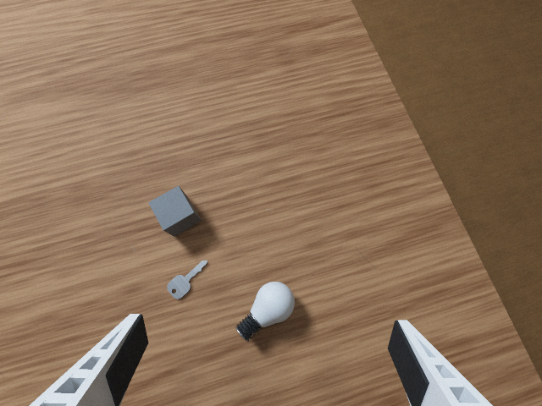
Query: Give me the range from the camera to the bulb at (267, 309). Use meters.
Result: 0.223
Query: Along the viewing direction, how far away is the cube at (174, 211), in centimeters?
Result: 24.7
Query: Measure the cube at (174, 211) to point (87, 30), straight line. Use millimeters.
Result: 277
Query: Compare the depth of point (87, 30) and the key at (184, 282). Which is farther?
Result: point (87, 30)
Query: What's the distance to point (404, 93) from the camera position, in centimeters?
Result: 118.8
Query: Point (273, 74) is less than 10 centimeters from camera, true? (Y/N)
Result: N.
